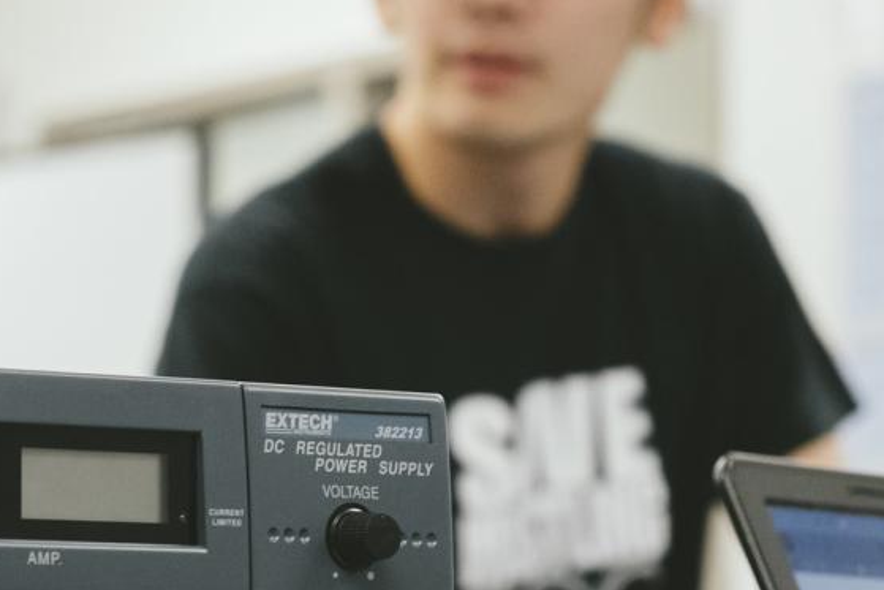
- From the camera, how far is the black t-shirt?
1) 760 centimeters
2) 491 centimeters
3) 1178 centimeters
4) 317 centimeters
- 4
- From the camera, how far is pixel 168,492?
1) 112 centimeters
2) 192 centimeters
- 2
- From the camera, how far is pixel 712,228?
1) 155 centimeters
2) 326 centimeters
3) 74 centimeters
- 2
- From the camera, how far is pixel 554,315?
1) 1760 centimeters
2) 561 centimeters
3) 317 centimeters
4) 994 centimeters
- 3
